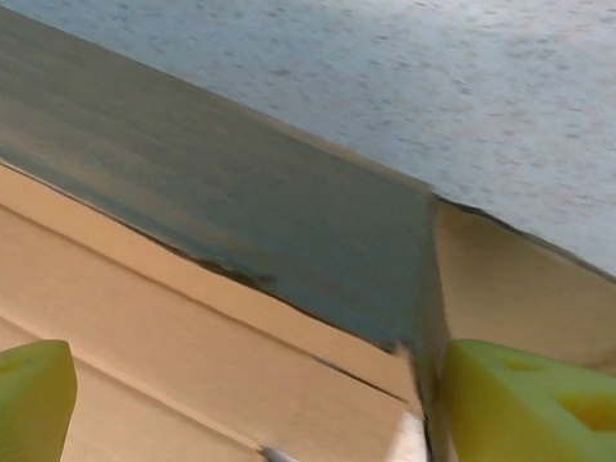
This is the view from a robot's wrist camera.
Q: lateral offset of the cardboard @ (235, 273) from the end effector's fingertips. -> Left: 0.4 cm
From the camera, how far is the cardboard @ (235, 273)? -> Around 8.3 cm
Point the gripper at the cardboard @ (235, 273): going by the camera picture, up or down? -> Up
